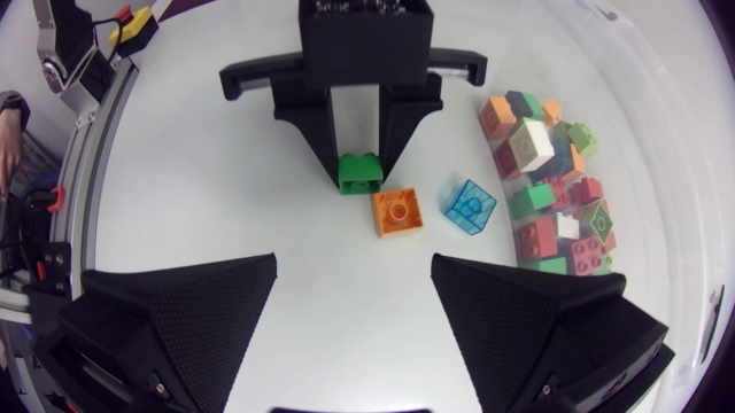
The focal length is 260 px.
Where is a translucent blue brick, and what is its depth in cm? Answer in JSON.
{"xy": [471, 207], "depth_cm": 19.5}
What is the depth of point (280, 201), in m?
0.21
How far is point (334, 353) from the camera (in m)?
0.17
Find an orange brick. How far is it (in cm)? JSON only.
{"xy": [396, 211], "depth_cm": 19.6}
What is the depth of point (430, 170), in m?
0.23
